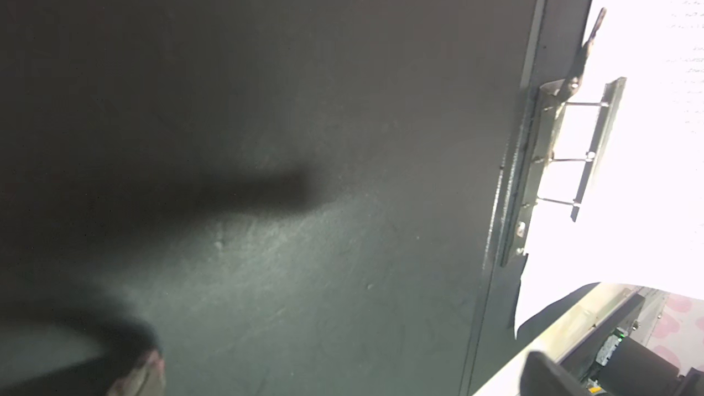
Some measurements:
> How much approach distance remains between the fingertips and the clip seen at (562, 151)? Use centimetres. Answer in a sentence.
Moving straight along its axis, the tool tip reaches the level of the clip seen at (562, 151) after 12.2 centimetres.
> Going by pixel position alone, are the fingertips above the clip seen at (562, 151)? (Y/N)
N.
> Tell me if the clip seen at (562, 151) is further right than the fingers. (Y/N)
Y
